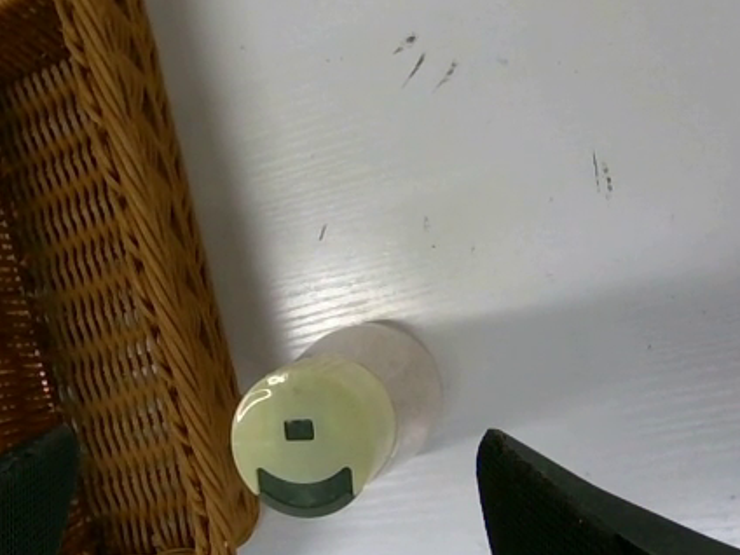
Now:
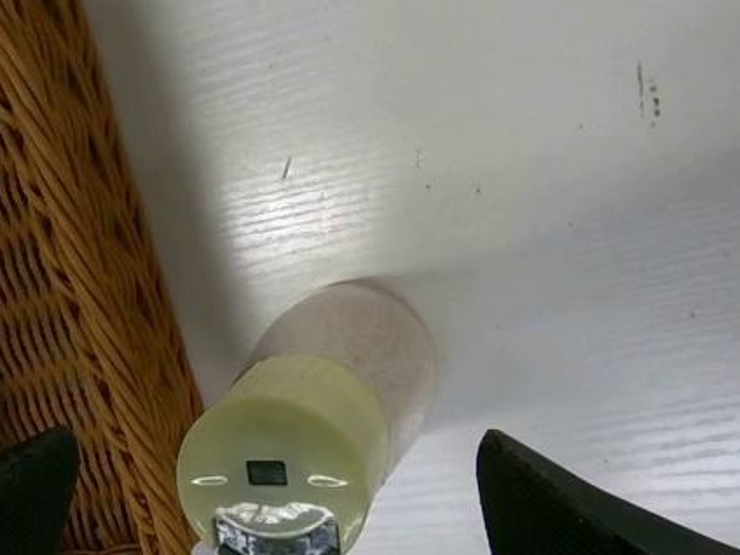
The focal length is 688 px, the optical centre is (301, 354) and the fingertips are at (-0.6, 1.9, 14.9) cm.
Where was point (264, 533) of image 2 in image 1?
[295, 480]
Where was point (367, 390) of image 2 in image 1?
[381, 386]
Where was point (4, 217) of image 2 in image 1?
[98, 270]
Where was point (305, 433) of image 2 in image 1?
[330, 398]
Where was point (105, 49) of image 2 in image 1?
[184, 147]
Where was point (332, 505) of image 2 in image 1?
[348, 458]
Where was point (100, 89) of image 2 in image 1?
[180, 173]
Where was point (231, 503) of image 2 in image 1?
[270, 458]
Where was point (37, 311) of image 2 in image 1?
[117, 347]
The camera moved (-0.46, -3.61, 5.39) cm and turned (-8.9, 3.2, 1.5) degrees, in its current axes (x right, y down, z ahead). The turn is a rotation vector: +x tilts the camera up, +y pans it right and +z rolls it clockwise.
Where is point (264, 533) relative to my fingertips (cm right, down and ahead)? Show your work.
In image 1: (295, 480)
Lens distortion: small
Without the rotation = (295, 480) rotated by (8.9, -3.2, -1.5) degrees = (259, 372)
Disparity in y = 372 - 533 = -161 px
Pixels from centre = 372 - 354 = 18 px
Depth = (focal length * move down - pixels from centre * move ahead) / disparity = (688 * (-3.61) - 18 * 5.39) / (-161) = (-2483.68 - 97.02) / (-161) = -2580.7 / (-161) = 16.0 cm
Right of the camera = (x - centre x) * depth / focal length = (264 - 301) * 16.0 / 688 = -0.9 cm
Down from the camera = (y - centre y) * depth / focal length = (533 - 354) * 16.0 / 688 = 4.2 cm
Offset = (right, down, depth) - fingertips = (-0.9, 4.2, 16.0) - (-0.6, 1.9, 14.9) = (-0.3, 2.3, 1.1) cm
If I closed now, would that point be between the fingertips? no
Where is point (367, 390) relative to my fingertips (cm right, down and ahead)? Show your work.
In image 1: (381, 386)
Lens distortion: small
Without the rotation = (381, 386) rotated by (8.9, -3.2, -1.5) degrees = (342, 277)
Disparity in y = 277 - 390 = -113 px
Pixels from centre = 277 - 354 = -77 px
Depth = (focal length * move down - pixels from centre * move ahead) / disparity = (688 * (-3.61) - (-77) * 5.39) / (-113) = (-2483.68 - (-415.03)) / (-113) = -2068.65 / (-113) = 18.3 cm
Right of the camera = (x - centre x) * depth / focal length = (367 - 301) * 18.3 / 688 = 1.8 cm
Down from the camera = (y - centre y) * depth / focal length = (390 - 354) * 18.3 / 688 = 1.0 cm
Offset = (right, down, depth) - fingertips = (1.8, 1.0, 18.3) - (-0.6, 1.9, 14.9) = (2.4, -0.9, 3.4) cm
If I closed now, would that point be between the fingertips? no
